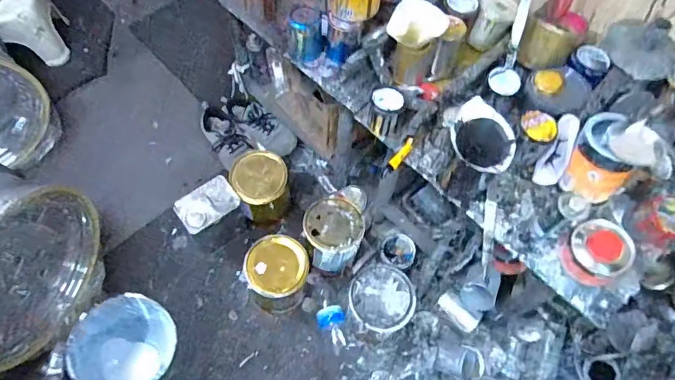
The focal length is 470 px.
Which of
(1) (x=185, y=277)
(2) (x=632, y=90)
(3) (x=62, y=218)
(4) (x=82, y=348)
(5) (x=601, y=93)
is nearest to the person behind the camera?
(4) (x=82, y=348)

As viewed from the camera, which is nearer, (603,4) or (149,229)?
(603,4)

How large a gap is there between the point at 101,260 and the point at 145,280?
154 mm

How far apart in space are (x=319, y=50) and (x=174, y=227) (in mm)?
729

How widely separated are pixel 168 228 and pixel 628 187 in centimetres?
117.5

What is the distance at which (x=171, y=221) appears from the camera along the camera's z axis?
1422mm

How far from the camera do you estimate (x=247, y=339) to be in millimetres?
1291

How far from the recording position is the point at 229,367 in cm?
126.1

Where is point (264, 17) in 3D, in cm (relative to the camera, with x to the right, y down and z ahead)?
(-16.7, -39.5, 106.7)

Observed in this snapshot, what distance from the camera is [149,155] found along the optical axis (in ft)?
6.048

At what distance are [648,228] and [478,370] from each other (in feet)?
1.919

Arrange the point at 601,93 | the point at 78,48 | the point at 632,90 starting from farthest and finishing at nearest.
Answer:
the point at 78,48
the point at 632,90
the point at 601,93

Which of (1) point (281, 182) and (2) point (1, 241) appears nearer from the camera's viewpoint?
(2) point (1, 241)

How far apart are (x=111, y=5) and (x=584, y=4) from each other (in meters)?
1.580

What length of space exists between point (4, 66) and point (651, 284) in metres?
1.717

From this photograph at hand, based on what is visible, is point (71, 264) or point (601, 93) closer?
point (601, 93)

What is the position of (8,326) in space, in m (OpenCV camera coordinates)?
(-0.763, 0.318, 1.073)

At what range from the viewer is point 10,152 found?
1.396 metres

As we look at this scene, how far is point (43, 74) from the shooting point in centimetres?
160.6

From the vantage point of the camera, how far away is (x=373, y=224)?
143.2cm

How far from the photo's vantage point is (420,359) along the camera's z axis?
1216mm

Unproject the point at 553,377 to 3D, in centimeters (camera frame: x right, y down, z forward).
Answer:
(51.3, 44.6, 114.3)

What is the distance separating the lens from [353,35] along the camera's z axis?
969mm
